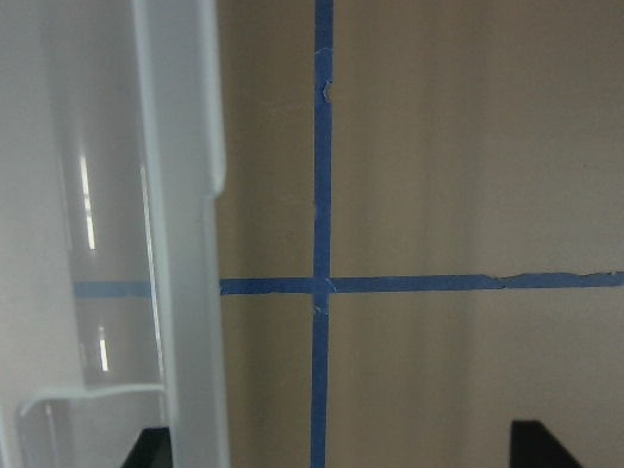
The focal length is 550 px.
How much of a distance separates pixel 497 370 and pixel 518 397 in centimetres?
2.6

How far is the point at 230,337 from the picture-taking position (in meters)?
0.339

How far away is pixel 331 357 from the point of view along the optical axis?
1.145 feet

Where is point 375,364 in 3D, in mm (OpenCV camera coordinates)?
(40, 83, 353)

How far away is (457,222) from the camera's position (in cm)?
33.5

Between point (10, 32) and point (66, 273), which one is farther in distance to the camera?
point (66, 273)

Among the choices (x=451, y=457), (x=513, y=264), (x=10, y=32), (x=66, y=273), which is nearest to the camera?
(x=10, y=32)

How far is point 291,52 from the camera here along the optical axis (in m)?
0.302

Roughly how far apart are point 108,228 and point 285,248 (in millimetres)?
102

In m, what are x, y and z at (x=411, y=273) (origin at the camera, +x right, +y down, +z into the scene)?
(0.061, 0.024, 0.340)

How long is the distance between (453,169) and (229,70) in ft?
0.459

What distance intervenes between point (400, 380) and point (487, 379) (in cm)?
5.8

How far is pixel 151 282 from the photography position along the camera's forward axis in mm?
325

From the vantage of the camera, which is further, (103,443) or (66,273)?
(103,443)

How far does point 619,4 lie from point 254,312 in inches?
10.75

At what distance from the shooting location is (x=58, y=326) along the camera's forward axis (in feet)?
1.071

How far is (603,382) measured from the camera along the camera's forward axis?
0.373m

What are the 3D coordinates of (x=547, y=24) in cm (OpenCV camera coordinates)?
(13.1, -11.7, 31.2)

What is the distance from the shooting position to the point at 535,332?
14.12 inches

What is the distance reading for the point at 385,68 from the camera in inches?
12.17

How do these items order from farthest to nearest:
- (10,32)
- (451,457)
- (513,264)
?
(451,457) → (513,264) → (10,32)

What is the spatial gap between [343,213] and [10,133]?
190mm
